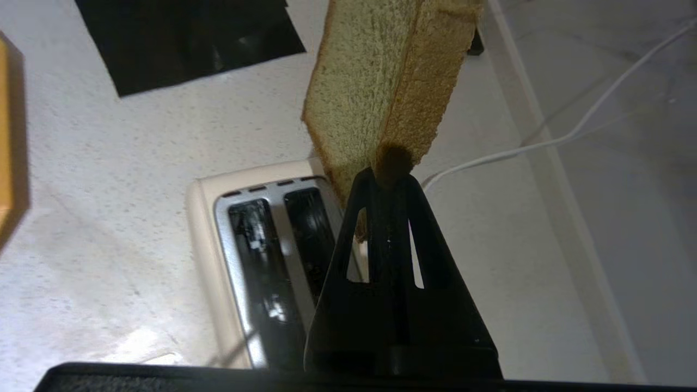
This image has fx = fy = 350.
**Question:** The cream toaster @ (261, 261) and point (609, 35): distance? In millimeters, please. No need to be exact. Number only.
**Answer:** 627

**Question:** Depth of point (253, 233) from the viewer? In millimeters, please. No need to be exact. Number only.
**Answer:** 258

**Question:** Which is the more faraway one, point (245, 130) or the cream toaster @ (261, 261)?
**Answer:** point (245, 130)

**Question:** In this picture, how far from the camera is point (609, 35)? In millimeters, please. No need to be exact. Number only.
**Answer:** 549

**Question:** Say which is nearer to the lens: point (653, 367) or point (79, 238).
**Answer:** point (79, 238)

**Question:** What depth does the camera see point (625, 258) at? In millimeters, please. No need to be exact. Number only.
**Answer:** 562

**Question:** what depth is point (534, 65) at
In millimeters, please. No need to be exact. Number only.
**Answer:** 629

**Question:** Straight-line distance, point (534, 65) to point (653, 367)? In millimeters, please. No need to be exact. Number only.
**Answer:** 531

